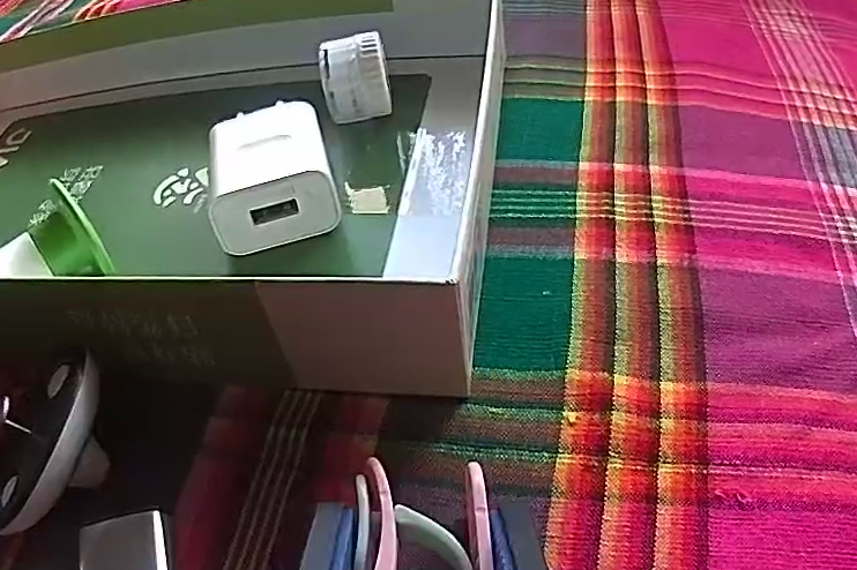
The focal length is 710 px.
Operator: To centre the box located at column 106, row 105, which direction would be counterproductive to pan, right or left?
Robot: right
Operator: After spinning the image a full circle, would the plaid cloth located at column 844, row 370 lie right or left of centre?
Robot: right
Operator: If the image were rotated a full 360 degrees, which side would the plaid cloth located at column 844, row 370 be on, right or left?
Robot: right
